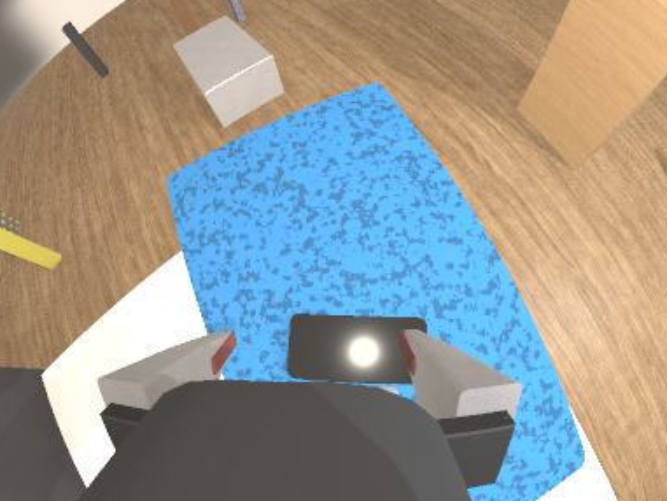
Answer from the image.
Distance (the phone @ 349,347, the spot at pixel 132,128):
1956 mm
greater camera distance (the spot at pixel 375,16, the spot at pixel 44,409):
The spot at pixel 375,16
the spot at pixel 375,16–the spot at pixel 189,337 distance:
2133 mm
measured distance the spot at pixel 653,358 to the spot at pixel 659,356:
47 mm
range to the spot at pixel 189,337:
380 mm
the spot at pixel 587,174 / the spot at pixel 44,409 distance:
2064 mm
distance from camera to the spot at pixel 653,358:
911 mm
